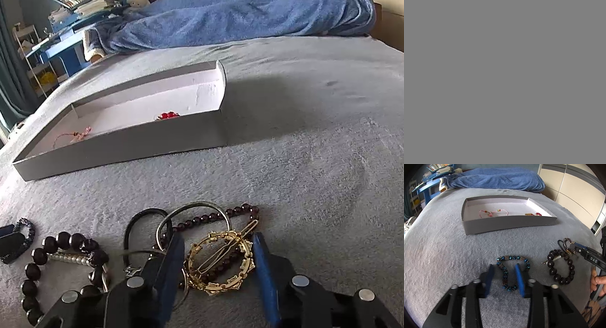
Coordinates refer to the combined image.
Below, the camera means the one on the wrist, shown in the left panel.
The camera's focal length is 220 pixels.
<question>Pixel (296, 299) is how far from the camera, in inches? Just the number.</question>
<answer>2.5</answer>
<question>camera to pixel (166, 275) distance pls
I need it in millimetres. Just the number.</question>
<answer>79</answer>
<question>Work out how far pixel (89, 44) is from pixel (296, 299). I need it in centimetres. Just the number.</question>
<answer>126.3</answer>
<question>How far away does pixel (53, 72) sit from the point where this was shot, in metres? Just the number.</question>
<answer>1.803</answer>
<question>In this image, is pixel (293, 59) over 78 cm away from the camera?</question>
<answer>nope</answer>
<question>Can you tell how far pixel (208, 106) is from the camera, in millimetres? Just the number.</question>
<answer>275</answer>
